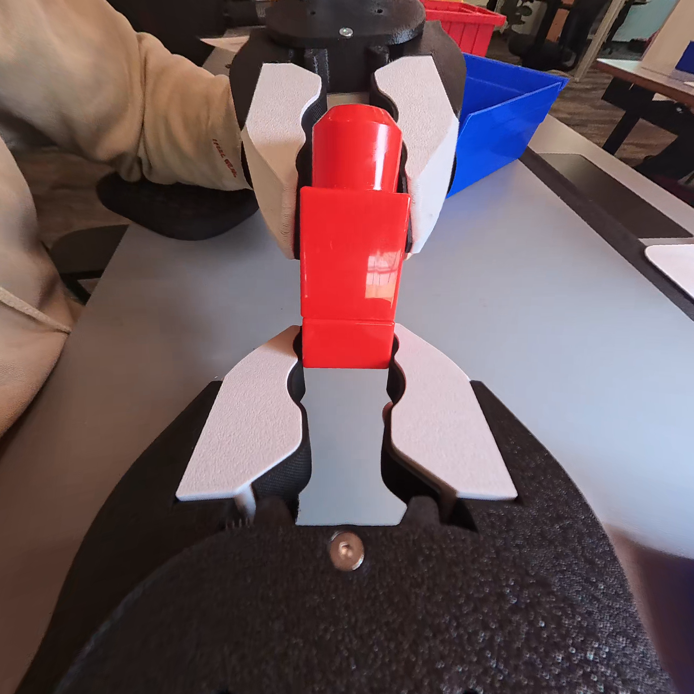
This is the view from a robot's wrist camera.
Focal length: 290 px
How far is the spot at pixel (94, 340) from where the picture was taken? I need it in centimeters. Return JSON.
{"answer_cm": 22.7}
I need to know which is nearer the camera, the spot at pixel (470, 297) or the spot at pixel (639, 18). Return JSON.
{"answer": "spot at pixel (470, 297)"}
From where this photo was taken, how far away is the spot at pixel (116, 287)? I need it in centimeters. Return JSON.
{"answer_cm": 26.1}
How far would I have to move to get from the spot at pixel (437, 466) to the spot at pixel (446, 198) in a straight line? I need it in centimeters. Return JSON.
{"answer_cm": 41.9}
For this photo, is the spot at pixel (446, 198) or the spot at pixel (539, 279) closer to the camera? Return JSON.
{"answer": "spot at pixel (539, 279)"}
I want to know how far the spot at pixel (437, 466) is from the camera. I need it in centimeters. Return JSON.
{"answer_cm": 6.8}
Let me check the distance from the spot at pixel (116, 287) to the spot at pixel (470, 297). I need it in centimeters. Return JSON.
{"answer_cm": 32.8}
